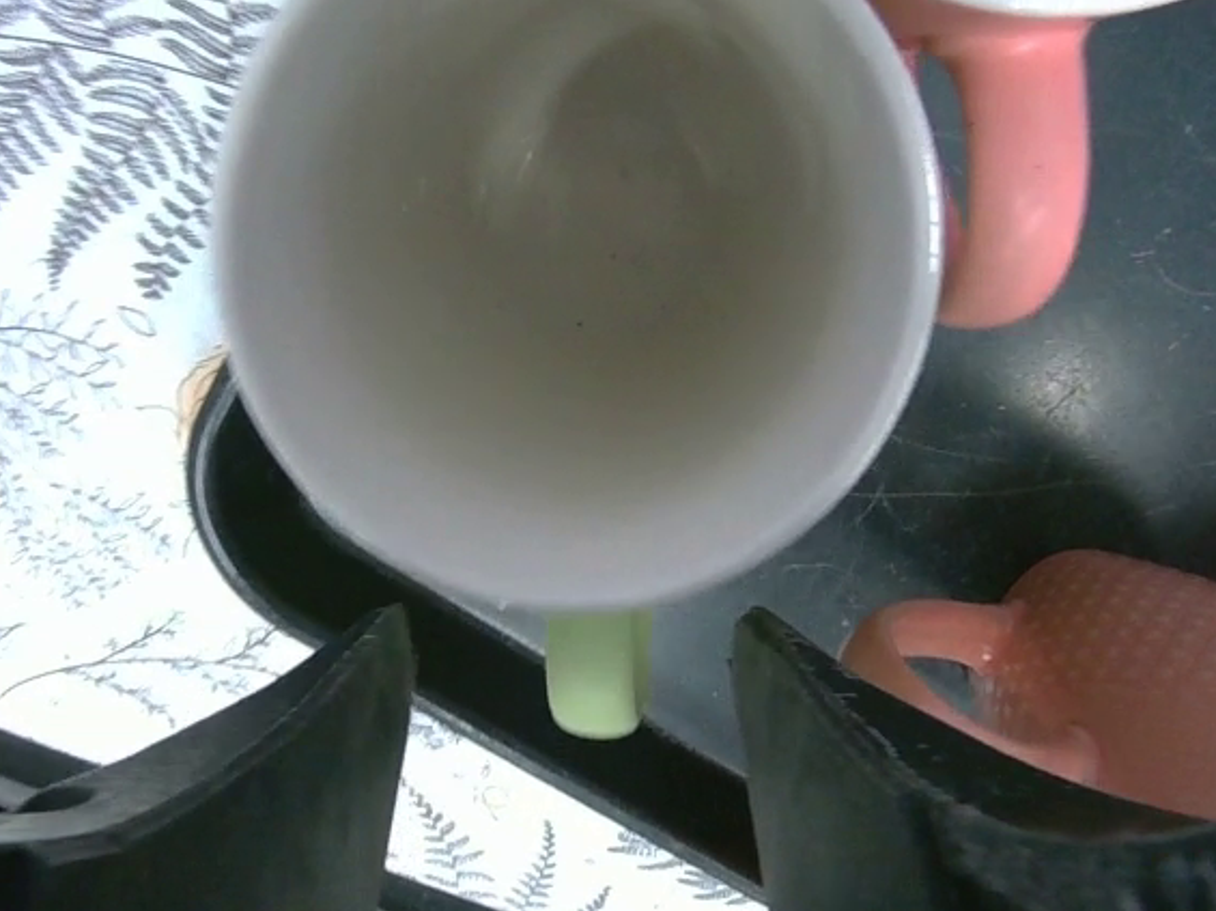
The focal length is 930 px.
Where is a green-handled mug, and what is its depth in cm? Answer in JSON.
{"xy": [582, 212], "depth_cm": 19.1}
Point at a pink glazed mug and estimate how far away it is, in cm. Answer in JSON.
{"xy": [1165, 688], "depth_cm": 15.2}
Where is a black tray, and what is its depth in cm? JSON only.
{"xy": [1214, 423], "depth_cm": 20.5}
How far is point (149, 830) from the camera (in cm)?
6.4
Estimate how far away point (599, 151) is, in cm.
18.6
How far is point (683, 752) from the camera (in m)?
0.244
